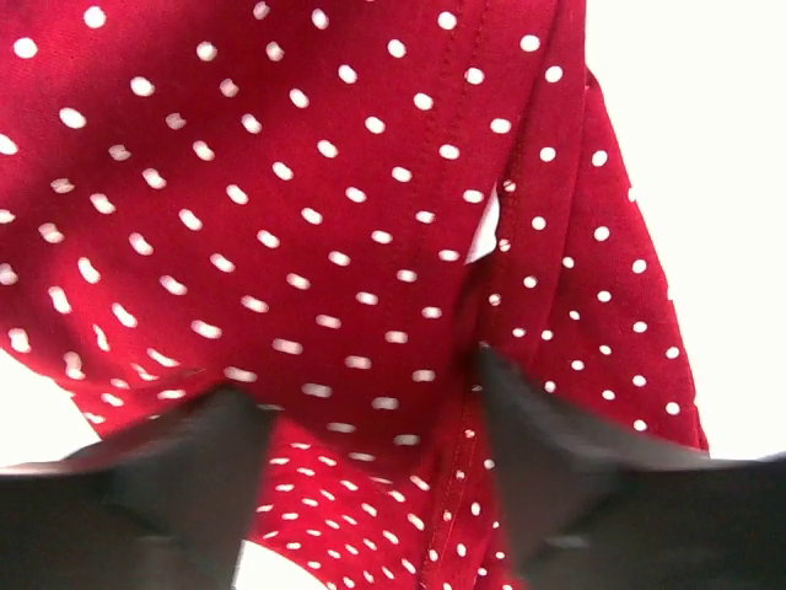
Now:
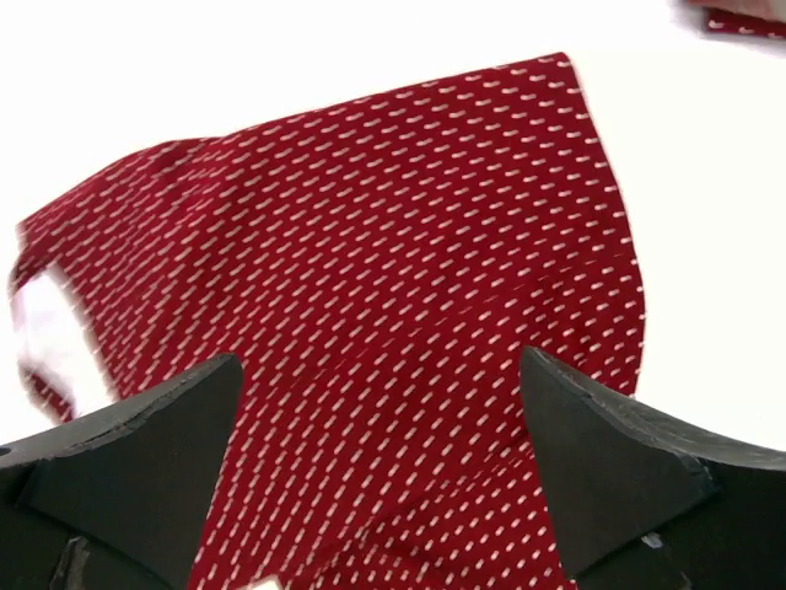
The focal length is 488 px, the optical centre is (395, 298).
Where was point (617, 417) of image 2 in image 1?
on the gripper
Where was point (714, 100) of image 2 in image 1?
out of view
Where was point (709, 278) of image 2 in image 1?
out of view
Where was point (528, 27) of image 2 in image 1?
out of view
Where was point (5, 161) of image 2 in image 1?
out of view
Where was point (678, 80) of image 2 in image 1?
out of view
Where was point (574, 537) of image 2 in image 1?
on the gripper
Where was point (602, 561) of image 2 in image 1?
on the gripper
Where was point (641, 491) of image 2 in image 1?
on the gripper
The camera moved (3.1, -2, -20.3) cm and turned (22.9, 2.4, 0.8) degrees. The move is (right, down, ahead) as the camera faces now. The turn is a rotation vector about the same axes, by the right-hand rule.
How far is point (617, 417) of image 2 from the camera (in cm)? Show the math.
In image 1: it moves with the camera, so can't triangulate
Depth ~ 9.0 cm
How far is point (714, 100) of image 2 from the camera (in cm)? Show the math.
In image 1: out of view, so can't triangulate
Depth ~ 28.9 cm
